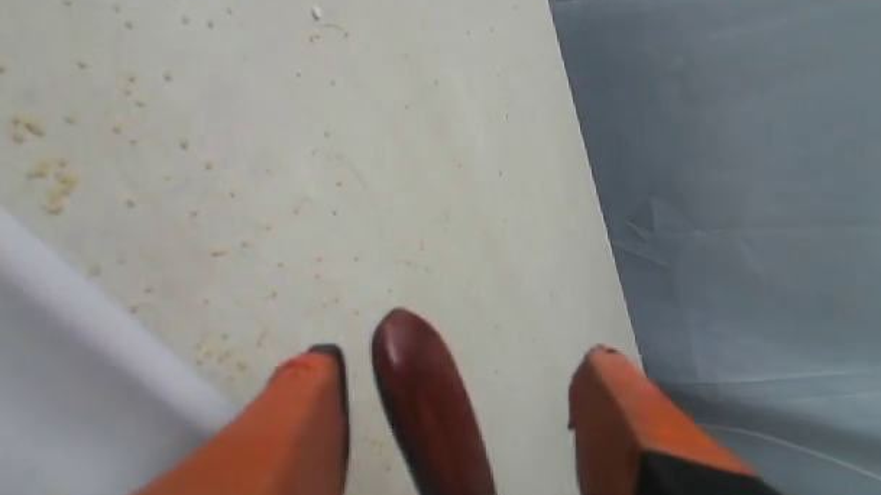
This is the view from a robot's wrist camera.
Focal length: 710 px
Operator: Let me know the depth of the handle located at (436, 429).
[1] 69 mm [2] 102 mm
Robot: [2]
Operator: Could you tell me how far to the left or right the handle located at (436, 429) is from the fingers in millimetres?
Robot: 5 mm left
